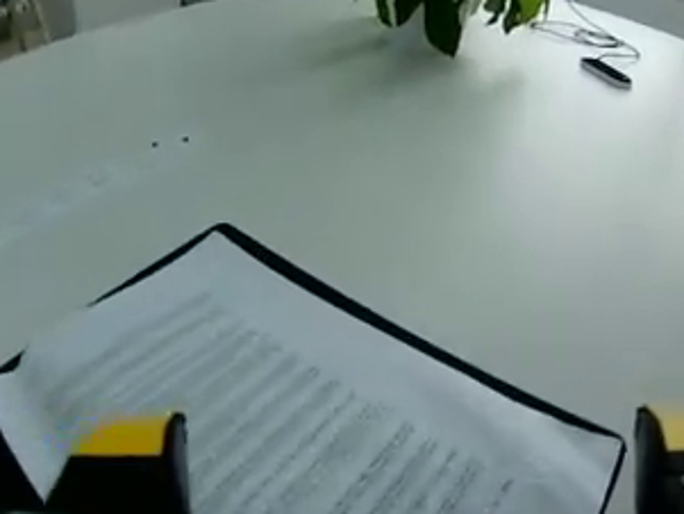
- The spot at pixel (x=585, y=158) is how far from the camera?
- 47.9 cm
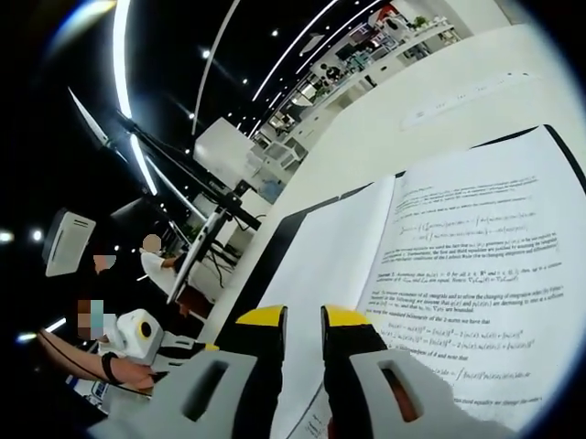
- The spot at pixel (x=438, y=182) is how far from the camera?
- 13.4 cm
